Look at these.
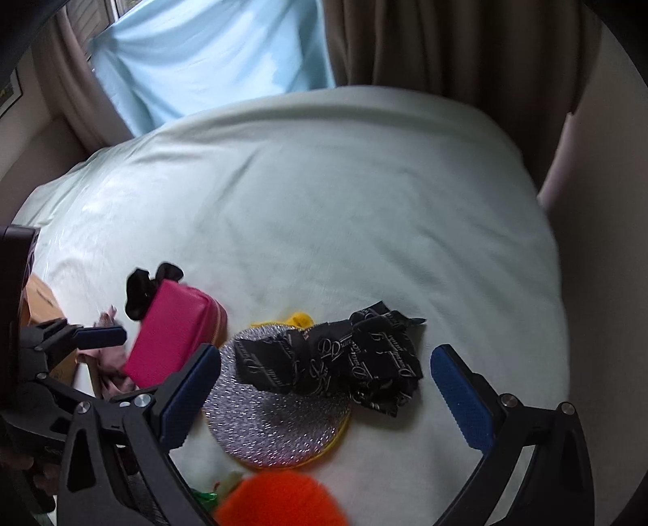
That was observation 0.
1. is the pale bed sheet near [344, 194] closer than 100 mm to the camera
No.
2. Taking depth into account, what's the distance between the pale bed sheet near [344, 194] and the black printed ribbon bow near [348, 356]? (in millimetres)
The vector from the pale bed sheet near [344, 194] to the black printed ribbon bow near [348, 356] has a length of 176 mm.
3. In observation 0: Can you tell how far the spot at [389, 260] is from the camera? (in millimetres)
Along the camera's viewing axis, the spot at [389, 260] is 202 mm out.
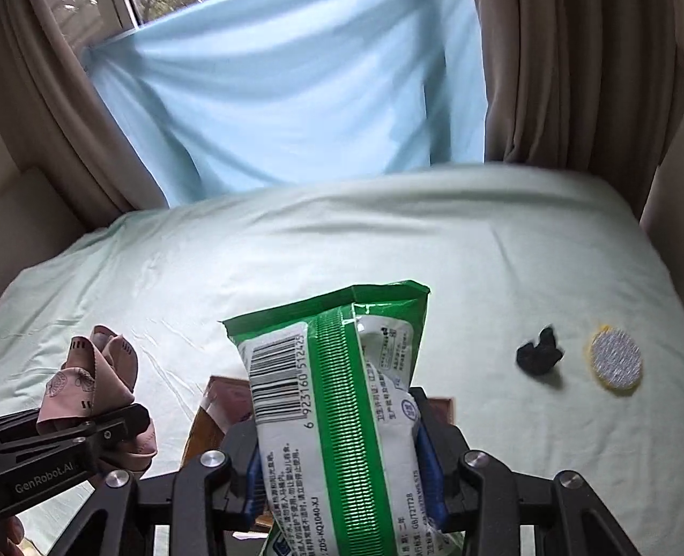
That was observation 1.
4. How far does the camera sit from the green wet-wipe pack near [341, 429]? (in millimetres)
Seen from the camera, the green wet-wipe pack near [341, 429] lies at a depth of 78 mm.
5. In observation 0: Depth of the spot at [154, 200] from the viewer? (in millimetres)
The camera sees the spot at [154, 200] at a depth of 336 mm.
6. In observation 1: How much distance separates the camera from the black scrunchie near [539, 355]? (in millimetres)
Seen from the camera, the black scrunchie near [539, 355] lies at a depth of 382 mm.
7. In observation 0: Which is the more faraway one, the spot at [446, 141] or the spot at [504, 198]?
Ranking the spot at [446, 141] and the spot at [504, 198] by depth, the farther comes out as the spot at [446, 141].
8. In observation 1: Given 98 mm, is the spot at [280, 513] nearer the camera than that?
Yes.
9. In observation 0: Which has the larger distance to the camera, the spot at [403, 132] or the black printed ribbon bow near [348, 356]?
Seen from the camera, of the spot at [403, 132] and the black printed ribbon bow near [348, 356] the further one is the spot at [403, 132].
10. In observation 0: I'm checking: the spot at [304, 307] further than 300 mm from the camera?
No.
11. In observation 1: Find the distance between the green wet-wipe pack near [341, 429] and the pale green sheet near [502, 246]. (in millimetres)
The distance separating the green wet-wipe pack near [341, 429] and the pale green sheet near [502, 246] is roughly 569 mm.
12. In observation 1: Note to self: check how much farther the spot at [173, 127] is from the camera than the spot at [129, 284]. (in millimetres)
Along the optical axis, the spot at [173, 127] is offset behind the spot at [129, 284] by 205 mm.
